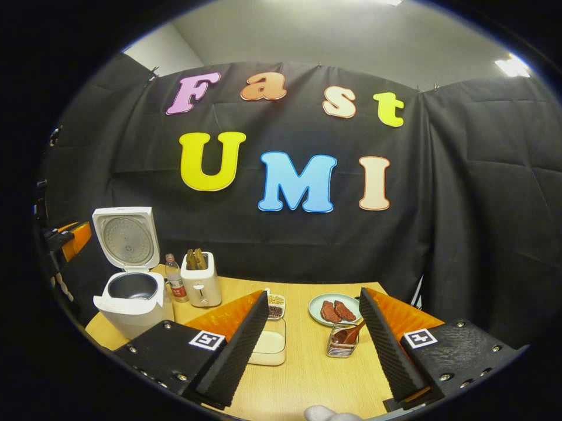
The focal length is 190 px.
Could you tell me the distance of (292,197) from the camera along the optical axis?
837 mm

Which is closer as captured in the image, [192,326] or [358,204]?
[192,326]

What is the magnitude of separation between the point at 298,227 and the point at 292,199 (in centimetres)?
14.9

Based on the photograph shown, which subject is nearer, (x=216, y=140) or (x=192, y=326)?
(x=192, y=326)

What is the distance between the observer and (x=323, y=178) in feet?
2.73

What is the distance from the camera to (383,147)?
81.8cm

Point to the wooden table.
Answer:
[312,379]

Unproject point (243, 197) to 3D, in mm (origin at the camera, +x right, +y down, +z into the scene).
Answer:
(-168, -66, 826)

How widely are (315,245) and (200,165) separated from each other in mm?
676

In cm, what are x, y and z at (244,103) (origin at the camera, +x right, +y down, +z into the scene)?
(-20.2, -58.0, 77.2)

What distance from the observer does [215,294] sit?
0.56m

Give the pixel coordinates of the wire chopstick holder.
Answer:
[341,346]

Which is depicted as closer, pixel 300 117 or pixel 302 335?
pixel 302 335

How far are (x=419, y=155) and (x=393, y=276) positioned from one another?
778 millimetres

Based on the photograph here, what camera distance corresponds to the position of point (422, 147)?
0.78 meters

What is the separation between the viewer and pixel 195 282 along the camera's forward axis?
0.52 m

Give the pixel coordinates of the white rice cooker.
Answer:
(130, 301)

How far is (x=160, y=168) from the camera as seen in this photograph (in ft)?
2.56

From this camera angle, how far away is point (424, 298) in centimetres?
68.6

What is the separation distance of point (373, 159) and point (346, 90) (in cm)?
48.1

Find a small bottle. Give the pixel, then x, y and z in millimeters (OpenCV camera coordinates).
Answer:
(174, 283), at (-382, 276, 533)

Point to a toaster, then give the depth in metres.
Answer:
(201,282), 0.526 metres
